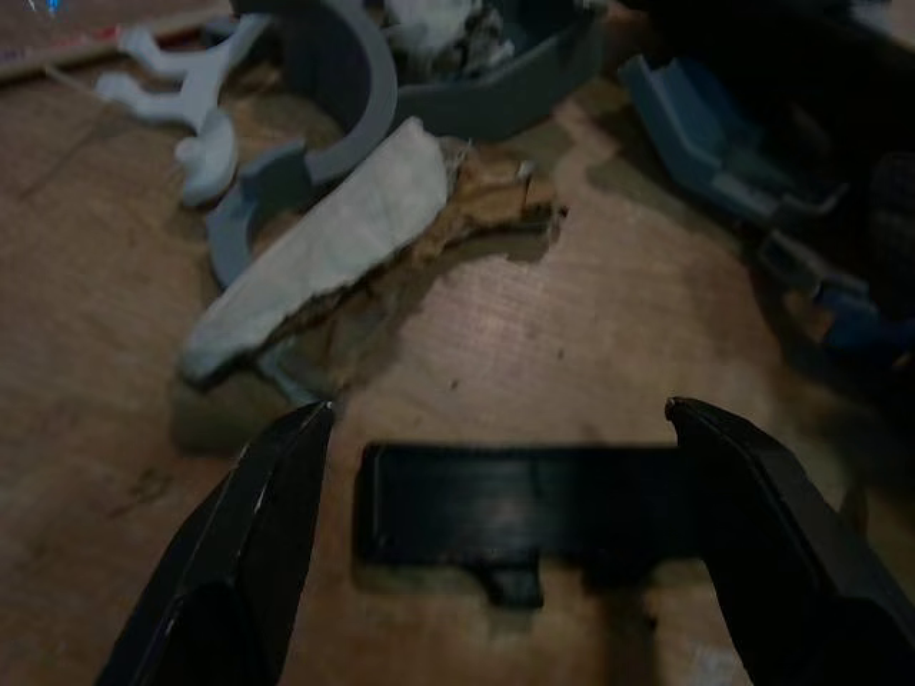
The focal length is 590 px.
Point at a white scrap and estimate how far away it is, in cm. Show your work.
Location: (379, 210)
Endpoints: (194, 381), (441, 151)
Apparent span = sqrt((441 - 194)**2 + (381 - 151)**2) = 338 px
Physical span ~ 8.1 cm
Distance = focal length * physical span / apparent span = 590 * 8.1 / 338 = 14.1 cm
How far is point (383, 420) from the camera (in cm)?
13.7
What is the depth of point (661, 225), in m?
0.194
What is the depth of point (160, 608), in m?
0.062
